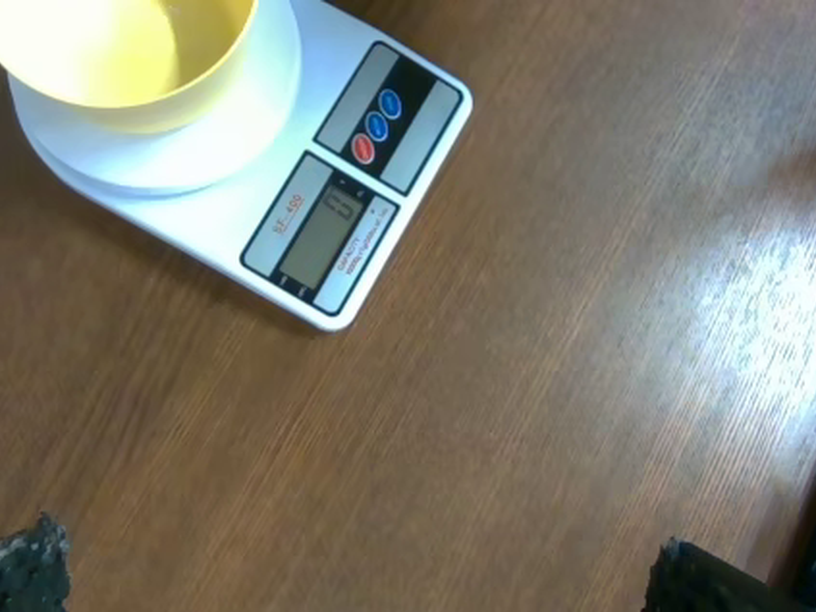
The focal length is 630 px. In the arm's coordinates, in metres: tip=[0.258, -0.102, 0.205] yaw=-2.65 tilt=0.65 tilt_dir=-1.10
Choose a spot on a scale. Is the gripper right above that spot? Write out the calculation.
Scale: pixel (282, 186)
Where the gripper would land: (358, 500)
Error right in the image ≈ -0.039 m
Error up in the image ≈ 0.152 m
Image right, in the arm's axes = (cos(yaw), sin(yaw)) = (cos(-2.65), sin(-2.65)) = (-0.882, -0.472)
Image up, in the arm's axes = (-sin(yaw), cos(yaw)) = (0.472, -0.882)
Move = error right * image right + error up * image up = -0.039 * (-0.882, -0.472) + 0.152 * (0.472, -0.882) = (0.106, -0.116) m
New position = tip + move = (0.258, -0.102) + (0.106, -0.116) = (0.364, -0.218) m
Distance to move = sqrt(0.106^2 + (-0.116)^2) = 0.157 m
Lined up (within 0.02 m)? 0.157 >= 0.02, so no
